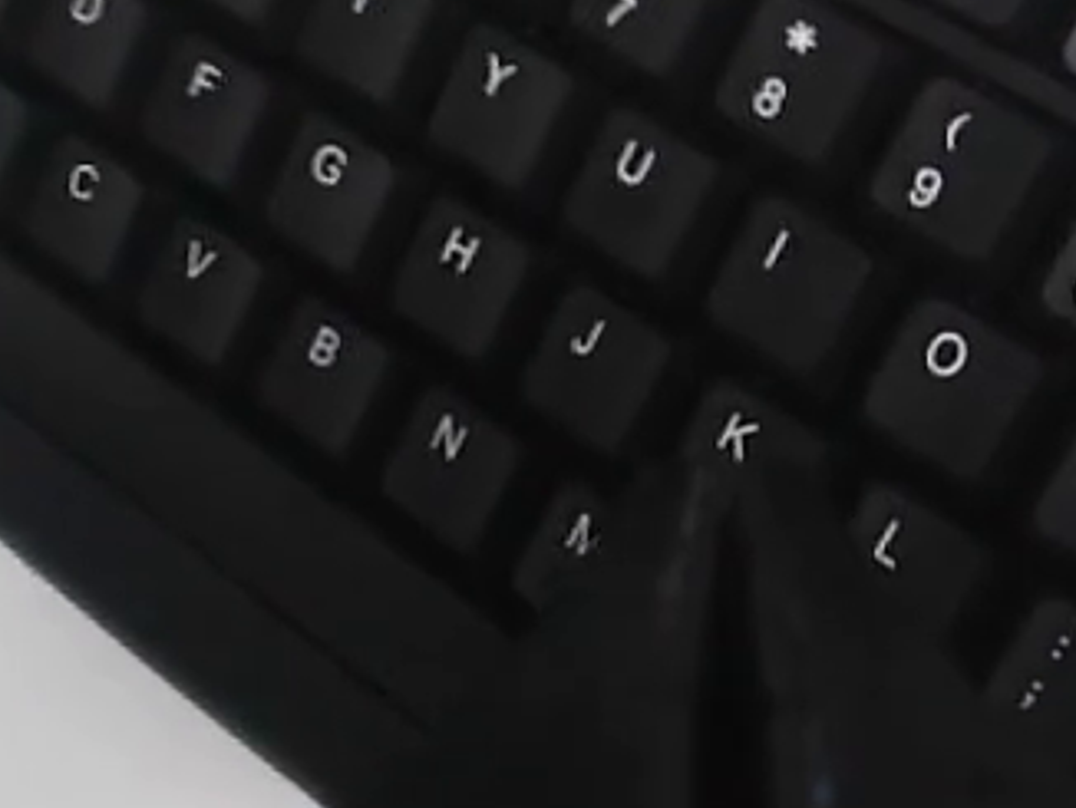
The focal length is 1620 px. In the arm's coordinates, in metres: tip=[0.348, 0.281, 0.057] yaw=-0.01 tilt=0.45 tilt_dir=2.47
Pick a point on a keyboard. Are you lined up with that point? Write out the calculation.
Keyboard: pixel (351, 28)
Spot straight below the gripper: (874, 514)
Error right in the image ≈ -0.062 m
Error up in the image ≈ 0.047 m
Image right, in the arm's axes = (cos(yaw), sin(yaw)) = (cos(-0.01), sin(-0.01)) = (1.000, -0.010)
Image up, in the arm's axes = (-sin(yaw), cos(yaw)) = (0.010, 1.000)
Move = error right × image right + error up × image up = -0.062 × (1.000, -0.010) + 0.047 × (0.010, 1.000) = (-0.062, 0.048) m
Target = tip + move = (0.348, 0.281) + (-0.062, 0.048) = (0.286, 0.329) m
Distance to move = √((-0.062)² + 0.048²) = 0.078 m
Lined up (within 0.02 m)? 0.078 ≥ 0.02, so no
